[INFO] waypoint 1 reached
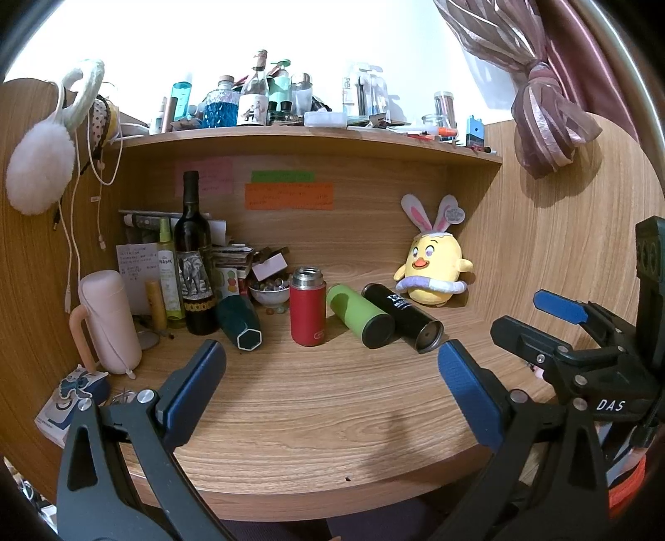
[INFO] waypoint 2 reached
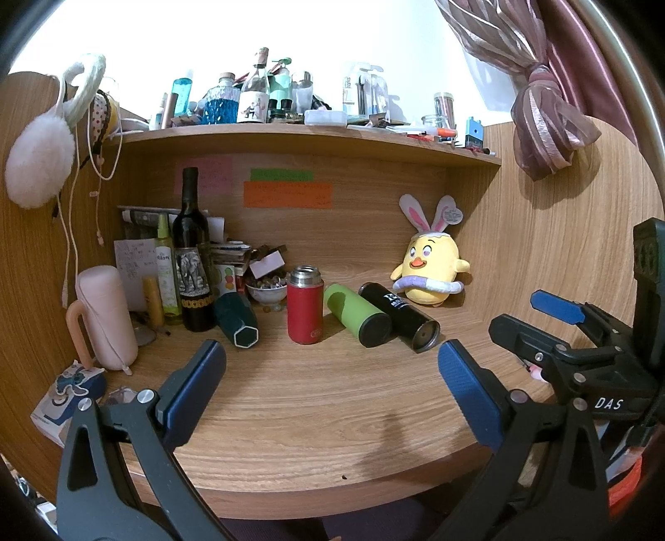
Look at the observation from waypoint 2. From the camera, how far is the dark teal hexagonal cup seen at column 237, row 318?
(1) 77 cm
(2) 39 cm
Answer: 2
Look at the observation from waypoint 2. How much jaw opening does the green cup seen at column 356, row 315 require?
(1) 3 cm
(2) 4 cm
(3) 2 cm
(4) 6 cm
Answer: 4
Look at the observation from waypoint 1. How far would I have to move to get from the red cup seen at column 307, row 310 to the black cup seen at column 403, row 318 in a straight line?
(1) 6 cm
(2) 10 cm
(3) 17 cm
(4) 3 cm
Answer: 3
